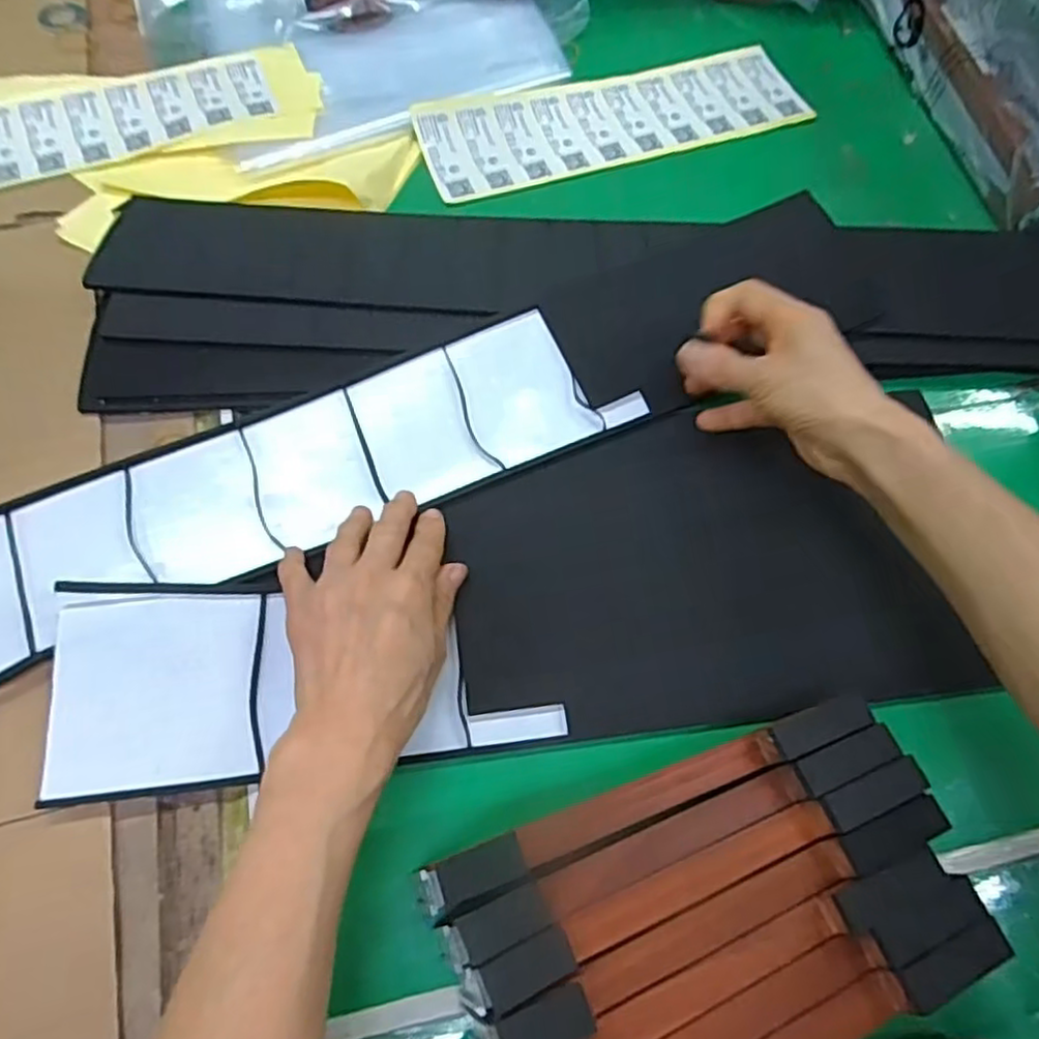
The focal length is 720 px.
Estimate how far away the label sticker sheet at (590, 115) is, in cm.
54.9
